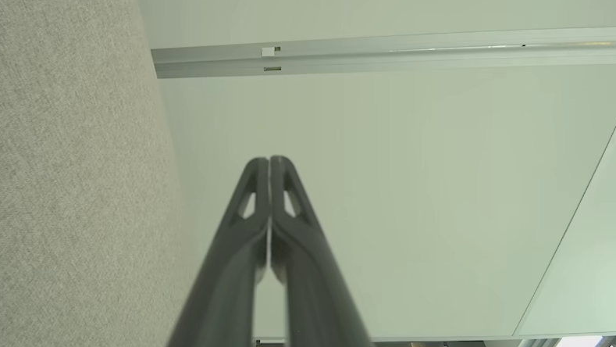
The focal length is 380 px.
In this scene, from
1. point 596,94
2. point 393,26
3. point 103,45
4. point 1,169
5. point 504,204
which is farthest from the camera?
point 504,204

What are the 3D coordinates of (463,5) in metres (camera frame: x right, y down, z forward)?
(0.272, -0.296, 0.680)

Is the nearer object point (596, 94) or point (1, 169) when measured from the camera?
point (1, 169)

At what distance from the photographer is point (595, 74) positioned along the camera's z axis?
76.9 cm

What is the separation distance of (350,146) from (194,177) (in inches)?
14.65

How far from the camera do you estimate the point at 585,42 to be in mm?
709

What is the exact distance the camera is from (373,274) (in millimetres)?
1069

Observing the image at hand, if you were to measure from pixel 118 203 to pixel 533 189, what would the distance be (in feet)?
2.993

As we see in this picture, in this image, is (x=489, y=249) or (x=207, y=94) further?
(x=489, y=249)

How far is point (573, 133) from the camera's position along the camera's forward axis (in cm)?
84.3

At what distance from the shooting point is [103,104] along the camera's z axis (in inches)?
10.49

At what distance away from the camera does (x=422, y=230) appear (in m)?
0.985

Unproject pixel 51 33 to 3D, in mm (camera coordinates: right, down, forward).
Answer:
(-152, -84, 204)

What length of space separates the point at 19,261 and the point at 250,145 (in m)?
0.669

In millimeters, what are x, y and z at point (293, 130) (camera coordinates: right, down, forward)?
(-28, -95, 819)

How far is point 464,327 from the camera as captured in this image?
121.8cm

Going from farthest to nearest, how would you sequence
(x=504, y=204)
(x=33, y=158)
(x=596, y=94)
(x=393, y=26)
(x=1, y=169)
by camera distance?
(x=504, y=204)
(x=596, y=94)
(x=393, y=26)
(x=33, y=158)
(x=1, y=169)

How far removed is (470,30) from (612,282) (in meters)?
0.861

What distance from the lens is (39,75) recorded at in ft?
0.636

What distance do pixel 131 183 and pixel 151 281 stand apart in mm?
108

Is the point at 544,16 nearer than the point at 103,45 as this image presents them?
No

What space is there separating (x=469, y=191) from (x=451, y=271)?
10.36 inches

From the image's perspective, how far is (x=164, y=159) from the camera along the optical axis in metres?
0.410
